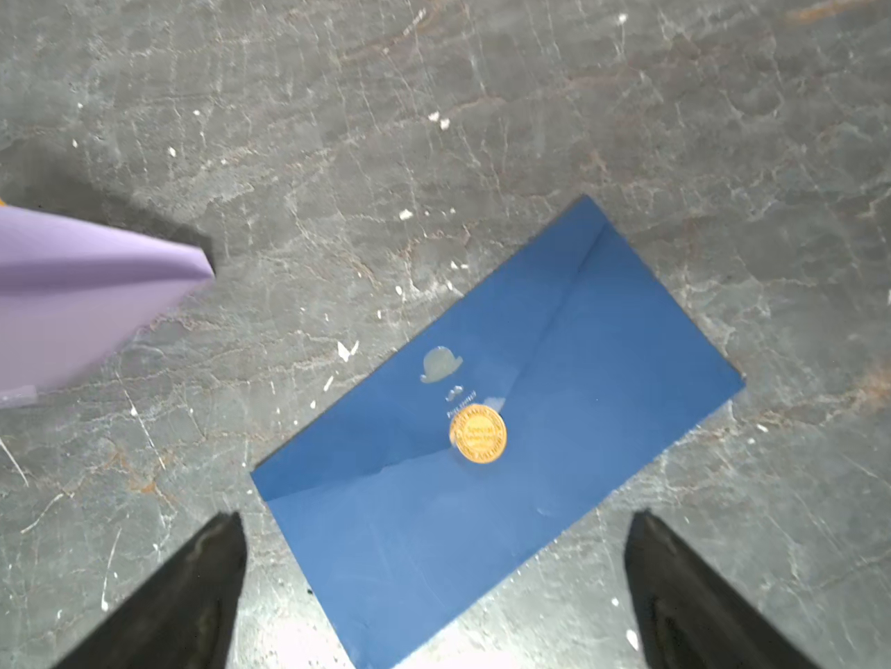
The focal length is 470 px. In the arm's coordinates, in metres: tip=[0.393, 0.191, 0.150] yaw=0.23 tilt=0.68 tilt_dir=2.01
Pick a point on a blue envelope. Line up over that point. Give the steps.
Blue envelope: pixel (520, 392)
Where the gripper would land: (491, 440)
Error right in the image ≈ 0.014 m
Error up in the image ≈ 0.021 m
Image right, in the arm's axes = (cos(yaw), sin(yaw)) = (cos(0.23), sin(0.23)) = (0.974, 0.228)
Image up, in the arm's axes = (-sin(yaw), cos(yaw)) = (-0.228, 0.974)
Move = error right × image right + error up × image up = 0.014 × (0.974, 0.228) + 0.021 × (-0.228, 0.974) = (0.009, 0.024) m
Goal = tip + move = (0.393, 0.191) + (0.009, 0.024) = (0.402, 0.215) m
Distance to move = √(0.009² + 0.024²) = 0.026 m
Lined up before moving (within 0.02 m)? 0.026 ≥ 0.02, so no
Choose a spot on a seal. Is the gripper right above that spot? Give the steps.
Seal: pixel (479, 434)
Where the gripper would land: (491, 440)
Error right in the image ≈ -0.007 m
Error up in the image ≈ 0.003 m
Image right, in the arm's axes = (cos(yaw), sin(yaw)) = (cos(0.23), sin(0.23)) = (0.974, 0.228)
Image up, in the arm's axes = (-sin(yaw), cos(yaw)) = (-0.228, 0.974)
Move = error right × image right + error up × image up = -0.007 × (0.974, 0.228) + 0.003 × (-0.228, 0.974) = (-0.008, 0.001) m
Goal = tip + move = (0.393, 0.191) + (-0.008, 0.001) = (0.385, 0.192) m
Distance to move = √((-0.008)² + 0.001²) = 0.008 m
Lined up (within 0.02 m)? 0.008 < 0.02, so yes
